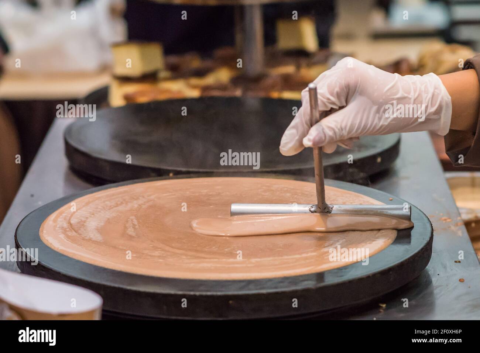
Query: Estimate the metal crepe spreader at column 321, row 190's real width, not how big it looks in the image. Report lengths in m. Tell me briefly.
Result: Around 0.174 m across.
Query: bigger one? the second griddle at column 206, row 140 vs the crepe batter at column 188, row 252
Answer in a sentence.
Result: The second griddle comes out bigger.
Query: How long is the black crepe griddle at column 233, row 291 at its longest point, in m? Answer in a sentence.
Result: It comes to about 0.339 m.
